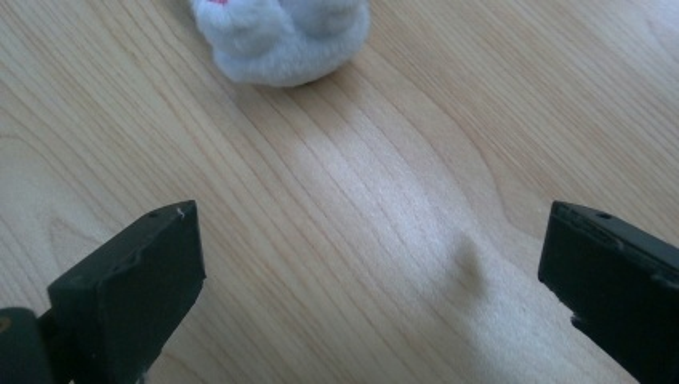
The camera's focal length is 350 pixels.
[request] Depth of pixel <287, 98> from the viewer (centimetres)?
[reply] 13.5 centimetres
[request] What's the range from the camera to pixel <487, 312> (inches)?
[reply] 4.5 inches
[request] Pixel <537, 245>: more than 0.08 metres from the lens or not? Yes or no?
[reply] yes
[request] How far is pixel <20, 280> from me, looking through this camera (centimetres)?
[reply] 11.5 centimetres
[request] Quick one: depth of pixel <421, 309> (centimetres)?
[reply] 11.5 centimetres
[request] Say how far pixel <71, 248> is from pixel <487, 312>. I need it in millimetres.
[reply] 142 millimetres
